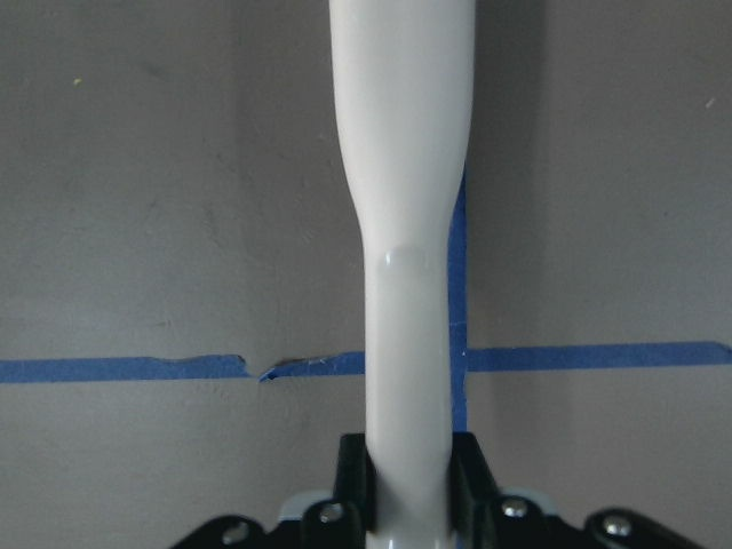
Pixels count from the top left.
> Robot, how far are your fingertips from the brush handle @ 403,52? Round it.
0.12 metres
